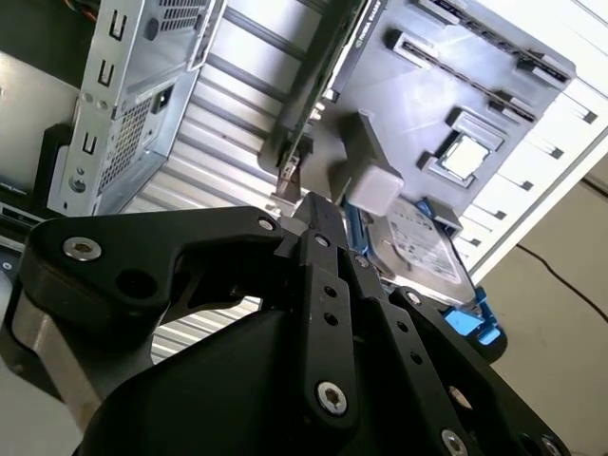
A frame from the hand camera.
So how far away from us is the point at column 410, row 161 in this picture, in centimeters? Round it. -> The camera is 36 cm from the point at column 410, row 161.
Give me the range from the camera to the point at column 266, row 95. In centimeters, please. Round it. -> Somewhere near 34 cm.
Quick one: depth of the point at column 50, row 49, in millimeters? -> 207 mm, roughly.
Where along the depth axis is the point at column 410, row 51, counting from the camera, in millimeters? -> Estimated at 295 mm.
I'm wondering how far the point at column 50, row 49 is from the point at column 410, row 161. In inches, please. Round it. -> About 11 in.
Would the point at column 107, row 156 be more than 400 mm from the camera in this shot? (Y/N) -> N
